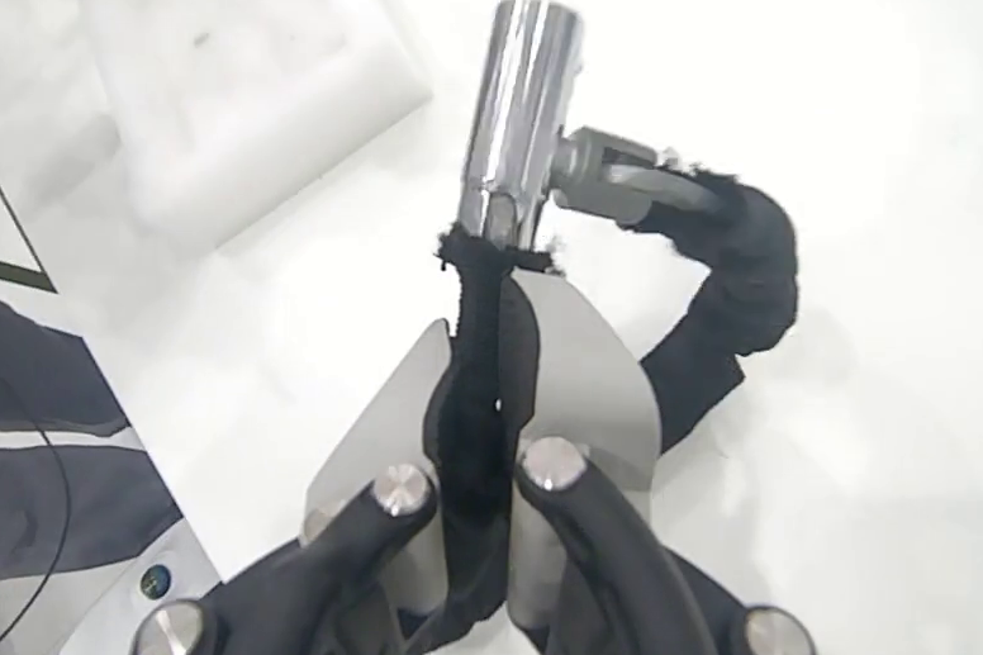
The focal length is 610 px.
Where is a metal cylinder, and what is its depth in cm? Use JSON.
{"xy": [539, 43], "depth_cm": 12.0}
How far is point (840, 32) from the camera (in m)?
0.258
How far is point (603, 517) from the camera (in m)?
0.080
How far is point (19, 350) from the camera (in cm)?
77.0
